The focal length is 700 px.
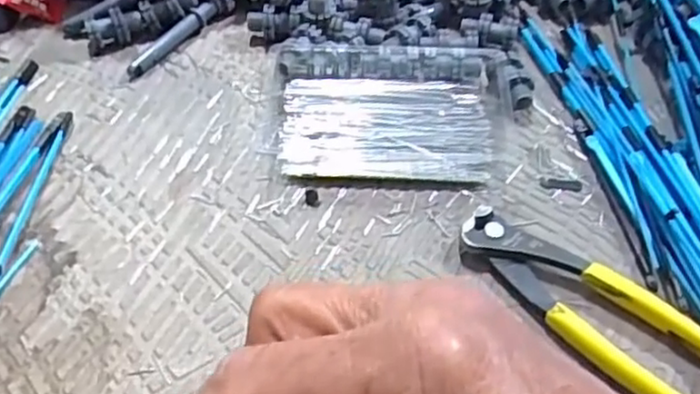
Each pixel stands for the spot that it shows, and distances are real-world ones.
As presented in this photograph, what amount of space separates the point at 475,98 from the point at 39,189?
0.265 meters

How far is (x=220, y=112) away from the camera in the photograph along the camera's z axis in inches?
17.54

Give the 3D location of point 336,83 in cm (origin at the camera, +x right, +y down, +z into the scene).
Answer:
(-0.9, -7.4, 45.2)

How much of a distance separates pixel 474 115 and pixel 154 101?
0.205 m

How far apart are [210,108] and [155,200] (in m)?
0.080

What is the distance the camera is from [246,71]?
47.2cm

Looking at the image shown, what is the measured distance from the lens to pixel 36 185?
402 mm

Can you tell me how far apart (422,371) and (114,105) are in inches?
14.48

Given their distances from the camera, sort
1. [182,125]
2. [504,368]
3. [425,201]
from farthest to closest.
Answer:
[182,125] → [425,201] → [504,368]

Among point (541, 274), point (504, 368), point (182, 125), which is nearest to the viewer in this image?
point (504, 368)

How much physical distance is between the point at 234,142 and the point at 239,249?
0.081 meters

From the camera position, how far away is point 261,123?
1.434 ft

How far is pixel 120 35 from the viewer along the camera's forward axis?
0.481 metres

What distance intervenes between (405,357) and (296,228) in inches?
9.88

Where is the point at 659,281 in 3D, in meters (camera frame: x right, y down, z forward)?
(0.157, 0.043, 0.354)

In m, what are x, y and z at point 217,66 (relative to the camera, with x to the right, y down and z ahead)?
(-0.090, -0.089, 0.475)

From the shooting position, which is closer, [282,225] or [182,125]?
[282,225]

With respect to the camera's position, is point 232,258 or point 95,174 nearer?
point 232,258

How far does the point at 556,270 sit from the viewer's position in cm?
35.6

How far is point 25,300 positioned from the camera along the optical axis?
13.99 inches

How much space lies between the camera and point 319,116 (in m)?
0.437

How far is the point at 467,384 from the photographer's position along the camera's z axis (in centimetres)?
13.5
